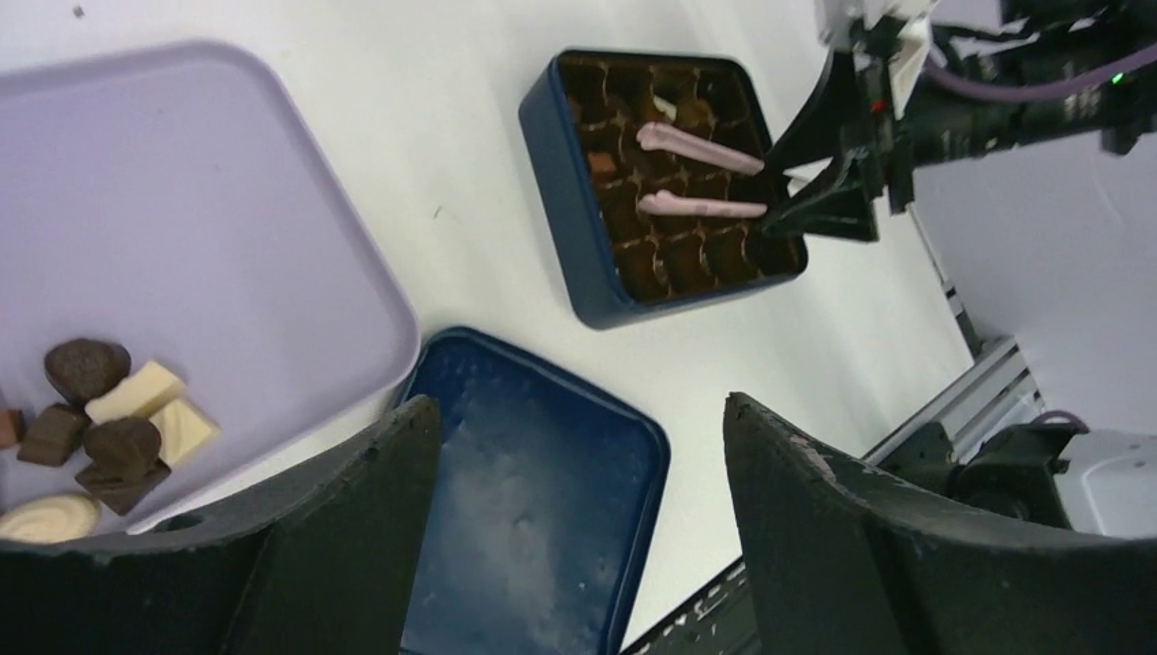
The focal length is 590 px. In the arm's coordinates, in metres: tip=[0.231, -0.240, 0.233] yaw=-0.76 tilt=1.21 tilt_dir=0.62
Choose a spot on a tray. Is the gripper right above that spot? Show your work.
Tray: pixel (186, 249)
Where the gripper would land: (406, 459)
Offset right in the image ≈ -0.123 m
Offset up in the image ≈ 0.105 m
Image right, in the arm's axes = (cos(yaw), sin(yaw)) = (cos(-0.76), sin(-0.76)) = (0.725, -0.689)
Image up, in the arm's axes = (-sin(yaw), cos(yaw)) = (0.689, 0.725)
Move = offset right * image right + offset up * image up = -0.123 * (0.725, -0.689) + 0.105 * (0.689, 0.725) = (-0.017, 0.161) m
New position = tip + move = (0.231, -0.240) + (-0.017, 0.161) = (0.214, -0.079) m
Length of the move = sqrt((-0.017)^2 + 0.161^2) = 0.162 m
Lined up (within 0.02 m)? 0.162 >= 0.02, so no
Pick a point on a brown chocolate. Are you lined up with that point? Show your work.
Brown chocolate: pixel (122, 442)
Where the gripper would land: (406, 459)
Offset right in the image ≈ -0.129 m
Offset up in the image ≈ 0.002 m
Image right, in the arm's axes = (cos(yaw), sin(yaw)) = (cos(-0.76), sin(-0.76)) = (0.725, -0.689)
Image up, in the arm's axes = (-sin(yaw), cos(yaw)) = (0.689, 0.725)
Move = offset right * image right + offset up * image up = -0.129 * (0.725, -0.689) + 0.002 * (0.689, 0.725) = (-0.092, 0.090) m
New position = tip + move = (0.231, -0.240) + (-0.092, 0.090) = (0.139, -0.150) m
Length of the move = sqrt((-0.092)^2 + 0.090^2) = 0.129 m
Lined up (within 0.02 m)? 0.129 >= 0.02, so no
